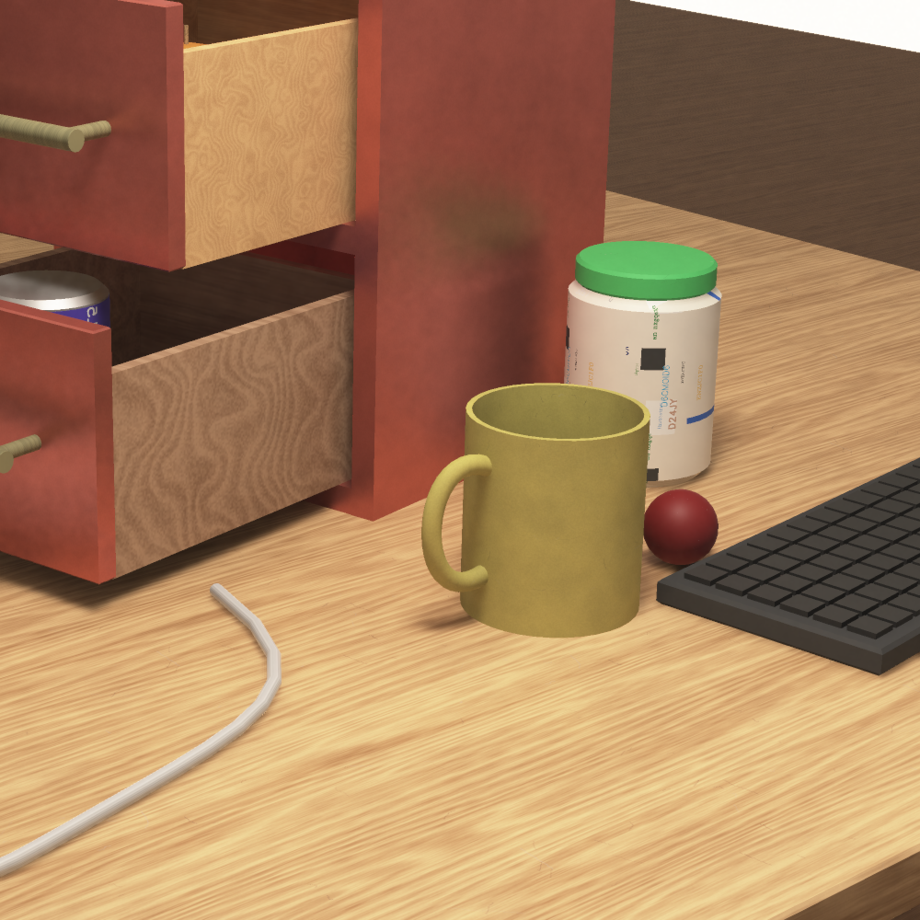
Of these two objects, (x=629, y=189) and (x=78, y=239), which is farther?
(x=629, y=189)

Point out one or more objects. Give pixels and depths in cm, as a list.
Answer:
- ball [680, 526]: 123.2 cm

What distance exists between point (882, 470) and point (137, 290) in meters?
0.453

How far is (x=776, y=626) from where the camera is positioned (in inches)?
45.63

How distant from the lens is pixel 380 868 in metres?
0.941

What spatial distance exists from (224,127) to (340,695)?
28.8cm

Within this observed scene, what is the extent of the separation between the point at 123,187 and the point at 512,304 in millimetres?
290

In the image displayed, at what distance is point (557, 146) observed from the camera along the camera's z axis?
1.372 meters

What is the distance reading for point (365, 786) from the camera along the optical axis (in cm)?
100.8

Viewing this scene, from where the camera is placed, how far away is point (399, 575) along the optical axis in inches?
48.45

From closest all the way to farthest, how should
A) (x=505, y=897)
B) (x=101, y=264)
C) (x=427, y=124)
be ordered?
1. (x=505, y=897)
2. (x=427, y=124)
3. (x=101, y=264)

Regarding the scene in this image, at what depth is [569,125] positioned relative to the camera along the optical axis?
137.8 centimetres

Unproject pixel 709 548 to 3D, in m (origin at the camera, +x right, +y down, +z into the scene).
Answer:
(0.130, 0.046, 1.244)

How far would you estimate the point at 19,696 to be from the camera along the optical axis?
1.080 metres

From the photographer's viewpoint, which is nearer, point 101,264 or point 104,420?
point 104,420

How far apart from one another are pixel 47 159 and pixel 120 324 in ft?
0.763

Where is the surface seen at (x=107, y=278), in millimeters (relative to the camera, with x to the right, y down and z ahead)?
(-206, -106, 1389)

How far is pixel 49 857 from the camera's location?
94.2 cm
